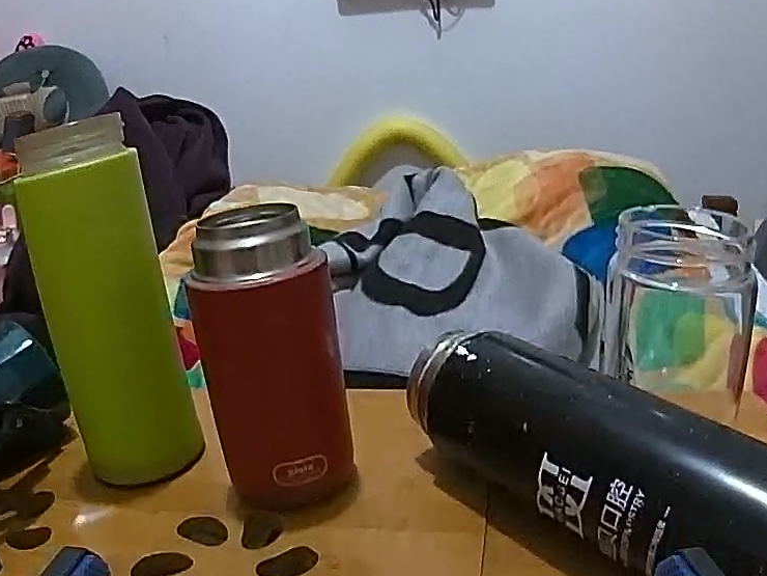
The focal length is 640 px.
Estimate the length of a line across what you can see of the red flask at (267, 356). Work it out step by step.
Real size ≈ 5.7 cm
Opposite edges: (203, 368), (338, 344)
Apparent size = √((338 - 203)² + (368 - 344)²) = 137 px
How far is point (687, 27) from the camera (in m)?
1.388
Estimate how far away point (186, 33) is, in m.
1.624
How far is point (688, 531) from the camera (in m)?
0.179
